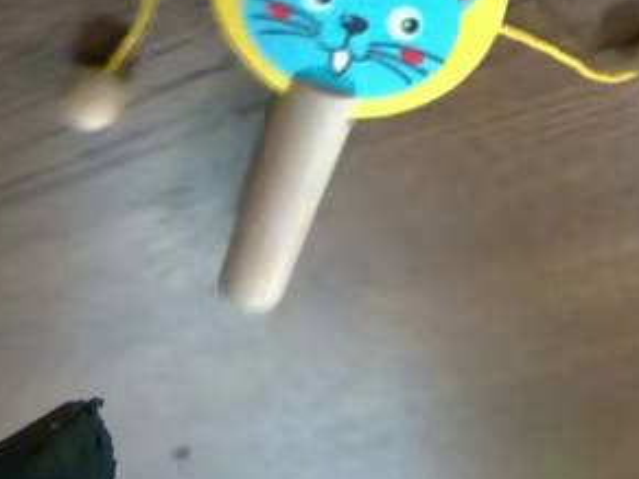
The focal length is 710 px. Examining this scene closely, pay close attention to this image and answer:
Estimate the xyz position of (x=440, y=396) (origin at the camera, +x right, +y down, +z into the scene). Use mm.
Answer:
(37, 48, 218)

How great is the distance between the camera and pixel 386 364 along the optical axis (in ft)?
0.680

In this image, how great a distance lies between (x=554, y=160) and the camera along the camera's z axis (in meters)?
0.151

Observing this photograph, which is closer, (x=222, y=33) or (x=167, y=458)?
(x=222, y=33)

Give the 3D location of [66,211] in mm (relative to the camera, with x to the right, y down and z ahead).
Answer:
(-58, -7, 173)

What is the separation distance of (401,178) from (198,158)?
1.76 inches

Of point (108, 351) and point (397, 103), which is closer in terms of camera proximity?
point (397, 103)

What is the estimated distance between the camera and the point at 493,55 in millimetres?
133

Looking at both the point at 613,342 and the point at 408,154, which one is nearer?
the point at 408,154

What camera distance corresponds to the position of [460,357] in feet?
0.665

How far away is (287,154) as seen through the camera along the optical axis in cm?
14.0

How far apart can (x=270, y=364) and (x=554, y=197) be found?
96mm

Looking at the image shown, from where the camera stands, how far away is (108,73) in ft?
0.456

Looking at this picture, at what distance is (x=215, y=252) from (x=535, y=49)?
3.55 inches

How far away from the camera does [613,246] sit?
16.7 centimetres

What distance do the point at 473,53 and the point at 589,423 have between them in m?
0.150

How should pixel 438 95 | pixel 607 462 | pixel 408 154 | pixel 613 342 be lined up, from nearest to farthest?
1. pixel 438 95
2. pixel 408 154
3. pixel 613 342
4. pixel 607 462

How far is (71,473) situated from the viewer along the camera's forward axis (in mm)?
92

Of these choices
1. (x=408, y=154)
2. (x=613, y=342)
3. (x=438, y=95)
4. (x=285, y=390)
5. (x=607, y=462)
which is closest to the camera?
(x=438, y=95)

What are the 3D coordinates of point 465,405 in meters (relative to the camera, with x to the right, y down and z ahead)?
(0.045, 0.051, 0.220)

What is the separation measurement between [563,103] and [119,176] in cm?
9.8

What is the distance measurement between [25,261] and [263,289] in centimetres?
6.5

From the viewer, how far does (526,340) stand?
196mm
